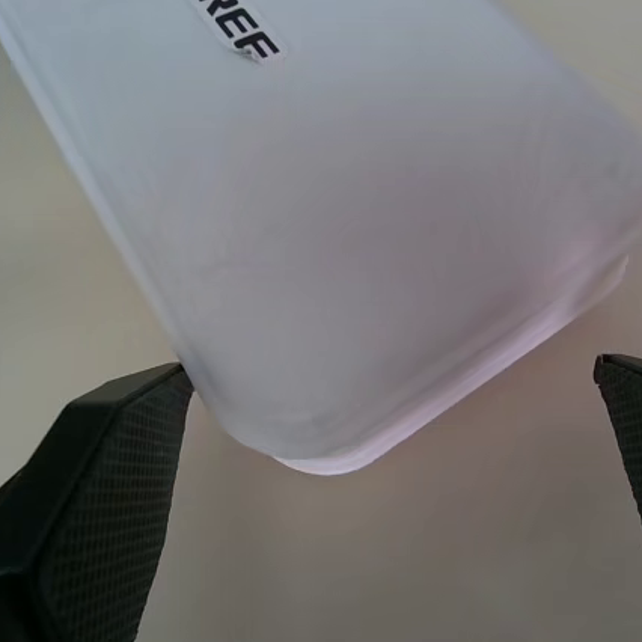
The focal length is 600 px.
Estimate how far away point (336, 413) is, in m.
0.086
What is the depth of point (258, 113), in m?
0.116
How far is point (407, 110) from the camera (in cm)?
11.2
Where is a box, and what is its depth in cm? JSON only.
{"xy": [376, 189], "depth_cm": 10.5}
